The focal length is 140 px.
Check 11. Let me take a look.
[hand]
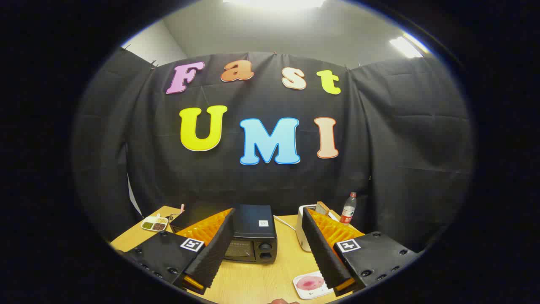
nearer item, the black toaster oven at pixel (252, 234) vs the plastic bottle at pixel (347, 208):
the black toaster oven
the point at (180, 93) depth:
68.6 cm
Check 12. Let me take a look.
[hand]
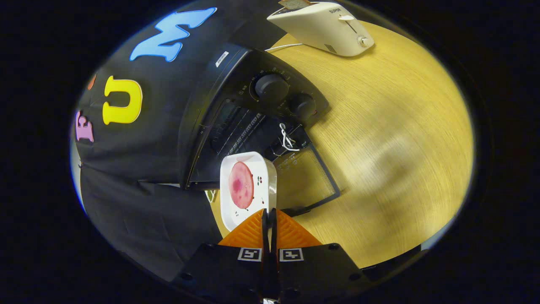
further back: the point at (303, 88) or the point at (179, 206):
the point at (179, 206)
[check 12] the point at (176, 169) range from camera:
74.0 cm
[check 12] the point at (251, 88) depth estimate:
13.2 cm
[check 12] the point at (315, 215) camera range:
22.4 cm
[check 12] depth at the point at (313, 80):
26.0 cm
